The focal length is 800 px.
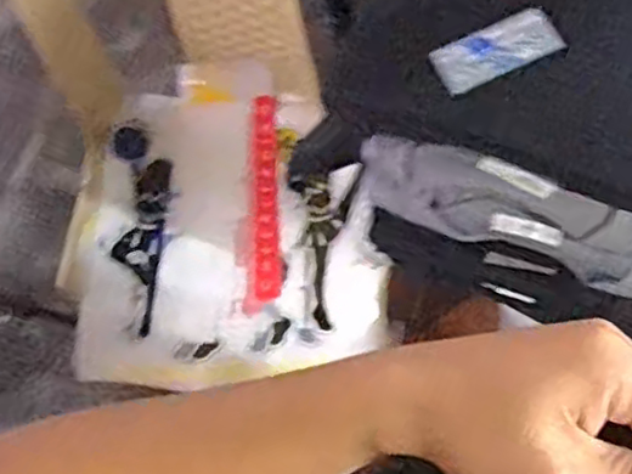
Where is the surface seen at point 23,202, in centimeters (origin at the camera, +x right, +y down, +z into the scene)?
(-57.6, -6.9, 165.6)

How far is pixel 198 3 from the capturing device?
3.192 feet

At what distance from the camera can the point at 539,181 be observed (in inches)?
18.14

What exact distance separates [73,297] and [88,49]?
0.301 m

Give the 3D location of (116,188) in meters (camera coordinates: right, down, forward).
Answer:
(-0.253, -0.062, 1.051)

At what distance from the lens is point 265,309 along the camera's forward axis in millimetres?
979

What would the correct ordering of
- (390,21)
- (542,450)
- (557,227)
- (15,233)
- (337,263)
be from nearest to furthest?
(542,450)
(557,227)
(390,21)
(337,263)
(15,233)

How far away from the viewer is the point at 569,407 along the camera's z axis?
11.08 inches

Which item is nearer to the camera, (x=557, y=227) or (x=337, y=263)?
(x=557, y=227)

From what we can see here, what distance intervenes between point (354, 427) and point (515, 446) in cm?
6.3

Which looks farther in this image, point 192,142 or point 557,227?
point 192,142

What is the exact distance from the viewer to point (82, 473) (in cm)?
32.7

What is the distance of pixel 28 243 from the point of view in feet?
5.520

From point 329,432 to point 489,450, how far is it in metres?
0.063

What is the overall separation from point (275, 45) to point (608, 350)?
81.4cm

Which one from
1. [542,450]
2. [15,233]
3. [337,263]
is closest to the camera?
[542,450]

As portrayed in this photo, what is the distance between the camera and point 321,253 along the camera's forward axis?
994mm

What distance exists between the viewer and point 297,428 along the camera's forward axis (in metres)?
0.317

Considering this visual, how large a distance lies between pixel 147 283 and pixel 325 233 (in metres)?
0.226

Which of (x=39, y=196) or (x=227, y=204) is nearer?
(x=227, y=204)

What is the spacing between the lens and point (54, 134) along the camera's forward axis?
1.649 metres

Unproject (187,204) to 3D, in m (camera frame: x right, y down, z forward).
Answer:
(-0.161, -0.041, 1.035)

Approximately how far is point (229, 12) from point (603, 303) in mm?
621
